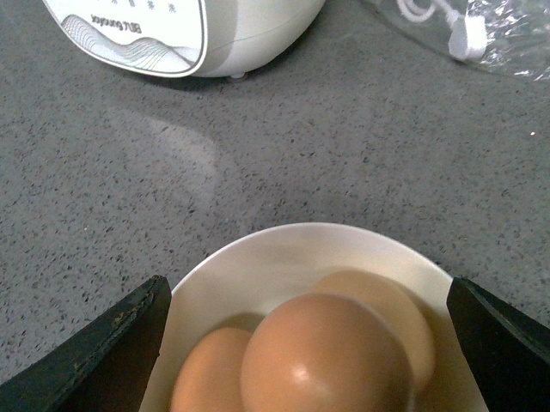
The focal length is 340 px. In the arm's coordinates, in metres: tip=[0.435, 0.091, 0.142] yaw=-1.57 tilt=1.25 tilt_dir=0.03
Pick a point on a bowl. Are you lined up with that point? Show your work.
Bowl: pixel (273, 265)
Spot straight below the gripper: (304, 361)
Error right in the image ≈ -0.011 m
Error up in the image ≈ 0.025 m
Image right, in the arm's axes = (cos(yaw), sin(yaw)) = (cos(-1.57), sin(-1.57)) = (0.001, -1.000)
Image up, in the arm's axes = (-sin(yaw), cos(yaw)) = (1.000, 0.001)
Move = error right × image right + error up × image up = -0.011 × (0.001, -1.000) + 0.025 × (1.000, 0.001) = (0.025, 0.011) m
Target = tip + move = (0.435, 0.091) + (0.025, 0.011) = (0.460, 0.102) m
Length of the move = √(0.025² + 0.011²) = 0.027 m
Lined up (within 0.02 m)? 0.027 ≥ 0.02, so no
